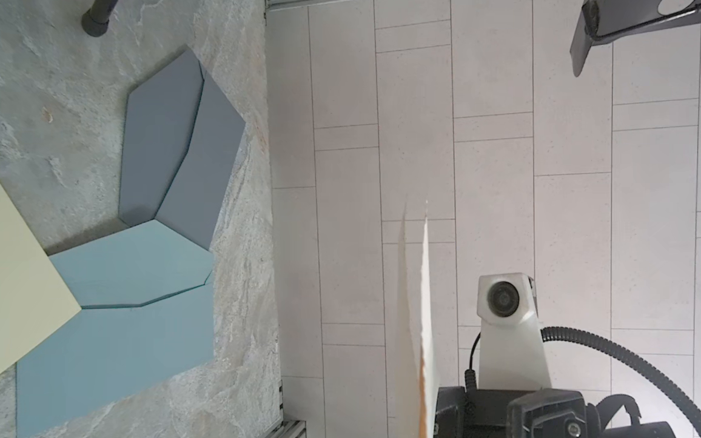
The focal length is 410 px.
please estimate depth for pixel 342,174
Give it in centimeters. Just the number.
73.6
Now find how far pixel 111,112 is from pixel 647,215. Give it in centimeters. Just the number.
70.4
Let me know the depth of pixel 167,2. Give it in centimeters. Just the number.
51.2
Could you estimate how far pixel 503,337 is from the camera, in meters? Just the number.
0.277
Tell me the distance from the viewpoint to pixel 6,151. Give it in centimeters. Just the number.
36.3
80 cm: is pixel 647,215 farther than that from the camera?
no
